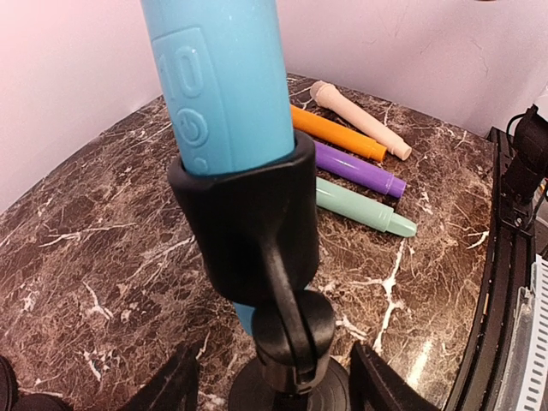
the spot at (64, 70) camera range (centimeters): 43.3
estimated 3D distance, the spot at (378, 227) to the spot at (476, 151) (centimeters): 31.5
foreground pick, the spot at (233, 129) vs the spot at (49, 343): spot at (233, 129)
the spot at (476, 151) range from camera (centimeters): 44.9
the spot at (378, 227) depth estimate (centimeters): 33.0
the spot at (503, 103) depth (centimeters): 46.2
